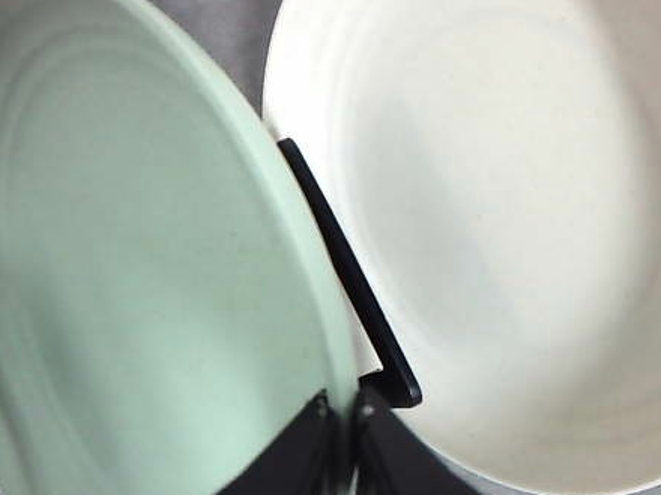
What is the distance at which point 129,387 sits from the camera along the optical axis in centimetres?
20.1

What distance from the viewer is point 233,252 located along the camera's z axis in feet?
0.498

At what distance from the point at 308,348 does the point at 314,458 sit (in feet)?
0.146

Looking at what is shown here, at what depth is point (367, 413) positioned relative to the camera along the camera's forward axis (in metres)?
0.117

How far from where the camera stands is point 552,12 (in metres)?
0.204

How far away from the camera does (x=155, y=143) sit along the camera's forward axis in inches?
6.27

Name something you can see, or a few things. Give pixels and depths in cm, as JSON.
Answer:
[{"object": "green plate", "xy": [110, 246], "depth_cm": 19.0}]

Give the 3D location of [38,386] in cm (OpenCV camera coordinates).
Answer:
(-10.1, 4.8, 23.8)

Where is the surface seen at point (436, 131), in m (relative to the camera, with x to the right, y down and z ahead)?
(0.039, -0.043, 0.252)

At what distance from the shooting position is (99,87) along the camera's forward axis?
0.167 m

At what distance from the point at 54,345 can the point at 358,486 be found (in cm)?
15.1

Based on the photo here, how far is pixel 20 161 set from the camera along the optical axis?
0.209 meters

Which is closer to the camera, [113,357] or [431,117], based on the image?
[113,357]

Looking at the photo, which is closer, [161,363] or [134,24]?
[134,24]

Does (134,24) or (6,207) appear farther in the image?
(6,207)

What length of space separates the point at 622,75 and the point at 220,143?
12.2cm

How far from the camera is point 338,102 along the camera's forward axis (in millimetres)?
271

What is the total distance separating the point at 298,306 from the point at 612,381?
0.128 m
